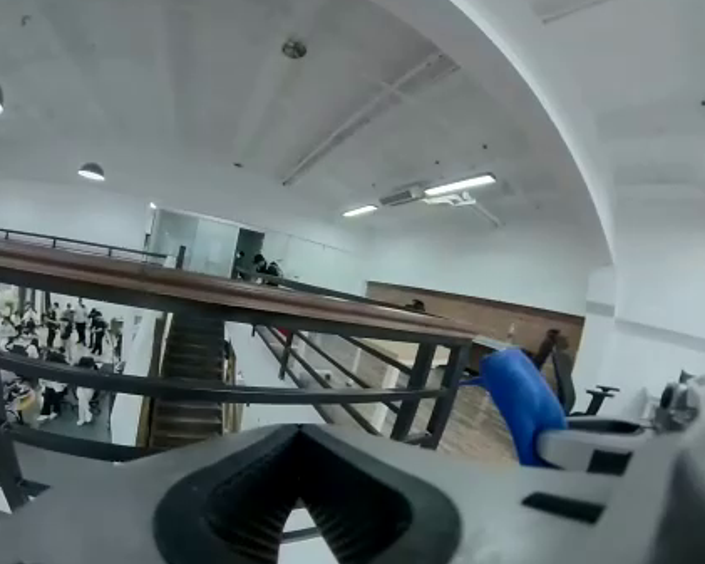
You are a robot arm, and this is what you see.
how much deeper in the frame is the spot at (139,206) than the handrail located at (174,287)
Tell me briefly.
My estimate is 13.8 feet.
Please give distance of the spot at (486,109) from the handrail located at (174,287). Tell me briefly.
11.9 feet or so.
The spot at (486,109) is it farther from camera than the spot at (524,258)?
No
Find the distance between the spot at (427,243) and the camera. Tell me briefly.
About 19.4 feet.
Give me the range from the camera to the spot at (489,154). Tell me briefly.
Roughly 11.4 feet.
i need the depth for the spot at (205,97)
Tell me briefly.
10.4 feet from the camera.
